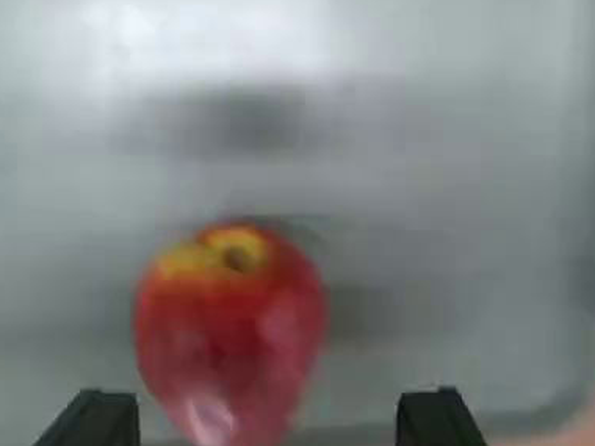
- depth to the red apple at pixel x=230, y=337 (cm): 21
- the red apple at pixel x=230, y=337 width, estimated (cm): 7
